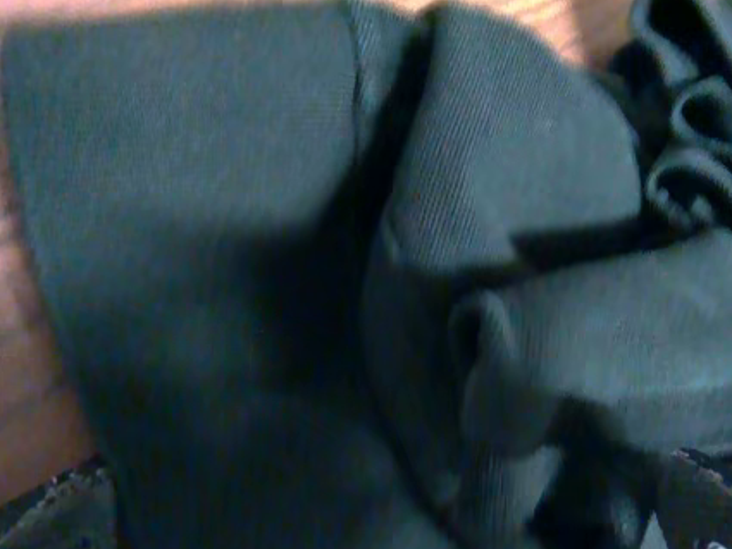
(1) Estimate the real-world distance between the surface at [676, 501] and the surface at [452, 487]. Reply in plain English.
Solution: The actual distance between the surface at [676, 501] and the surface at [452, 487] is close to 39 mm.
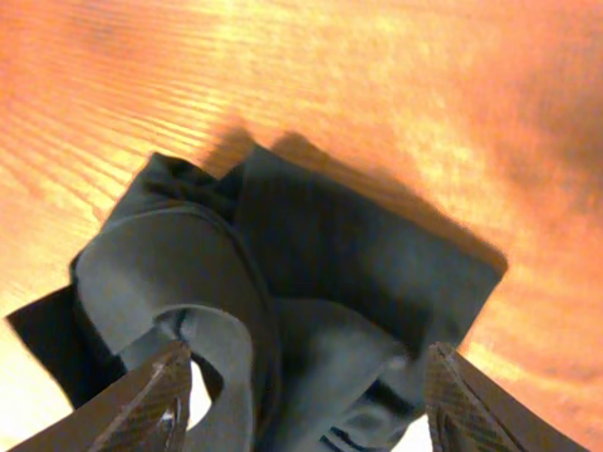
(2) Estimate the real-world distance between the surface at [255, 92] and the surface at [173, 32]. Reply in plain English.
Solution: The actual distance between the surface at [255, 92] and the surface at [173, 32] is close to 95 mm.
